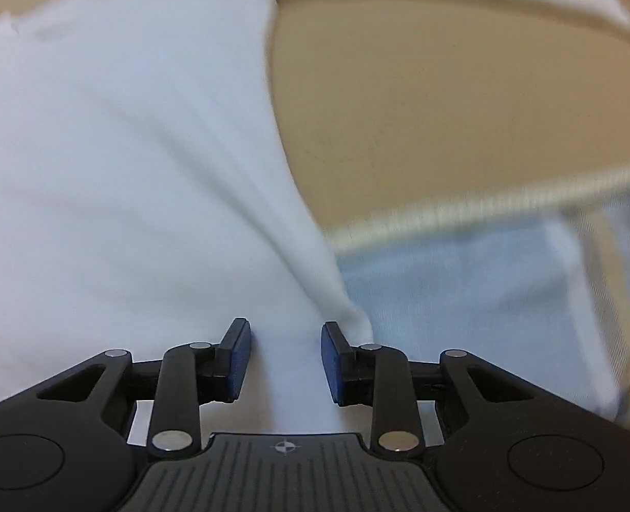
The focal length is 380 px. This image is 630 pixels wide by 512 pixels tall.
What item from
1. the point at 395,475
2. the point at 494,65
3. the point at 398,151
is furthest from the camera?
the point at 494,65

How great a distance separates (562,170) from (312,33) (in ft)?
0.602

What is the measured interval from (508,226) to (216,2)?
263 mm

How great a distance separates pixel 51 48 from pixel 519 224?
382 mm

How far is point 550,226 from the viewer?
161 millimetres

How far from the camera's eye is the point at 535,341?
0.466ft

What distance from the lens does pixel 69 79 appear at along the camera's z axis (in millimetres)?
227

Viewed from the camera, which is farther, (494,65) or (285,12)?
(285,12)

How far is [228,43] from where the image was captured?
0.231m

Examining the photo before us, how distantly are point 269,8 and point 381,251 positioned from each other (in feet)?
0.699

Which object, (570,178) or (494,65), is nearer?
(570,178)

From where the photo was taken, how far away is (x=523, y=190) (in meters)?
0.170

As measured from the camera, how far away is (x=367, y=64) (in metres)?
0.215

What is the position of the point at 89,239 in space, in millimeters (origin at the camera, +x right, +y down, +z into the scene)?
(-118, -8, 178)

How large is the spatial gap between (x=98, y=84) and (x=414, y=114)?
0.212 metres

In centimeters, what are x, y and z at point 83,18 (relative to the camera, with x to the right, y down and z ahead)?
(-21.3, -22.1, 26.2)

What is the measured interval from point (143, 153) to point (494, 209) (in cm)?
18.5

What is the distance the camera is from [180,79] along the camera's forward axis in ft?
0.711

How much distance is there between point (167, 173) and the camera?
7.44 inches

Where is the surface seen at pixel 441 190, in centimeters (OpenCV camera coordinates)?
(6.0, -3.0, 17.3)

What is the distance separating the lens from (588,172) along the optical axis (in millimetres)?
173

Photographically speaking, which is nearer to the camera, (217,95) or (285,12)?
(217,95)

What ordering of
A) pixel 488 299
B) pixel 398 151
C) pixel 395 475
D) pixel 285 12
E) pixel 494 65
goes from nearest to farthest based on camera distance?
pixel 395 475 < pixel 488 299 < pixel 398 151 < pixel 494 65 < pixel 285 12
